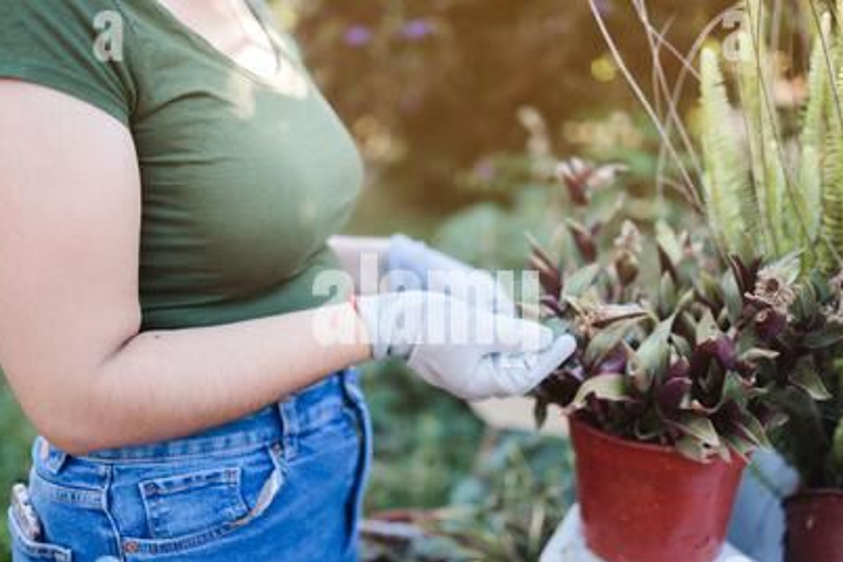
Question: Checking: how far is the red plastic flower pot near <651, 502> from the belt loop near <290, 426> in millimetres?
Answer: 312 mm.

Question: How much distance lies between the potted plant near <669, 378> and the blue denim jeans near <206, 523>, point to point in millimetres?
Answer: 393 mm.

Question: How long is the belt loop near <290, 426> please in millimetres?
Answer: 52 mm.

